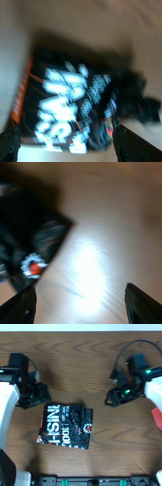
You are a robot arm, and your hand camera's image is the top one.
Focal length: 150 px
Compared with the jaws, the jersey @ (79, 108) is off to the right.
Only counting the approach direction, the jersey @ (79, 108) is forward of the fingertip plane by 10 centimetres.
